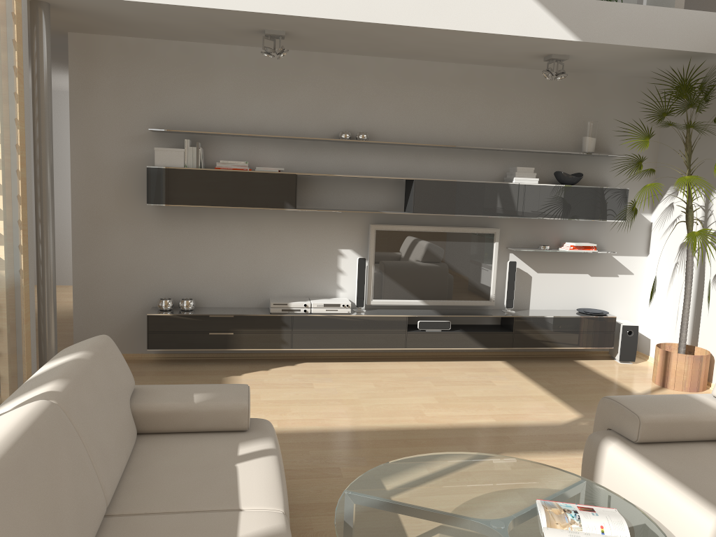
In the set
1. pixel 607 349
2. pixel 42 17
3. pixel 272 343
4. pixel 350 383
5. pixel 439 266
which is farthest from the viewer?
pixel 607 349

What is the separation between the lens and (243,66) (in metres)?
5.24

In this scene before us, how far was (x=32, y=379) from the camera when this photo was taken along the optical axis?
7.64ft

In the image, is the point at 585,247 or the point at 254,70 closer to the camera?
the point at 254,70

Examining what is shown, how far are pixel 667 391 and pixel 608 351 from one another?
42.9 inches

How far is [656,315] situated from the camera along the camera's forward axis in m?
5.99

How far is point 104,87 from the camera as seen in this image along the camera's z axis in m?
5.08

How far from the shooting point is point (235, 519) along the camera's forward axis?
212 cm

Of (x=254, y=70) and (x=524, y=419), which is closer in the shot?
(x=524, y=419)

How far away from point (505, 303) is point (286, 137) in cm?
252

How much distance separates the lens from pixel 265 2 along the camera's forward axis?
4.16 meters

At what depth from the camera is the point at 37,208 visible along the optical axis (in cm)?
428

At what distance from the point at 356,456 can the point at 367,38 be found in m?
3.08

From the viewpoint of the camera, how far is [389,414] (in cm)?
434

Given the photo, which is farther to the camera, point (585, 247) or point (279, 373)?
point (585, 247)

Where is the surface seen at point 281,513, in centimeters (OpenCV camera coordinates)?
(-27, 87, 220)

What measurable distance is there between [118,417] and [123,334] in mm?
3075

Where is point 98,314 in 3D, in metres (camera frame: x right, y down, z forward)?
(-2.22, 0.40, 5.31)

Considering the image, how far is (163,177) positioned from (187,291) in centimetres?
104

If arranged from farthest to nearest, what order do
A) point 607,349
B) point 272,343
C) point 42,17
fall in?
point 607,349, point 272,343, point 42,17

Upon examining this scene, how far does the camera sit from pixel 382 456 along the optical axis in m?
3.65

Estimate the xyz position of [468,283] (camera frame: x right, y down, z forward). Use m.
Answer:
(1.03, 0.14, 5.76)

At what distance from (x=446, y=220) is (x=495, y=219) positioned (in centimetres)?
48
